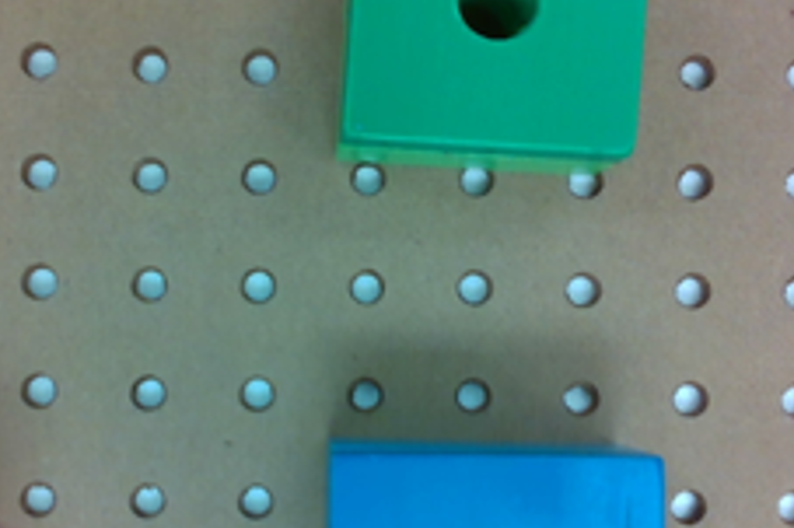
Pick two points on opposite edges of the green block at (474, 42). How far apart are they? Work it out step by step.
True size: about 6.0 cm
Endpoints: (349, 36), (642, 52)
Size in the image = sqrt((642 - 349)^2 + (52 - 36)^2) = 293 px
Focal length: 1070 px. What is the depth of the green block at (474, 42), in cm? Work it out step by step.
Distance from the camera = focal length * true size / size in the image = 1070 * 6.0 / 293 = 21.9 cm
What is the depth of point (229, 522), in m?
0.251
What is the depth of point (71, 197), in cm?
24.8
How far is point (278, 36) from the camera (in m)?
0.248
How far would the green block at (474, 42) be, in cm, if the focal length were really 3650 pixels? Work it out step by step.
Distance from the camera = focal length * true size / size in the image = 3650 * 6.0 / 293 = 74.7 cm
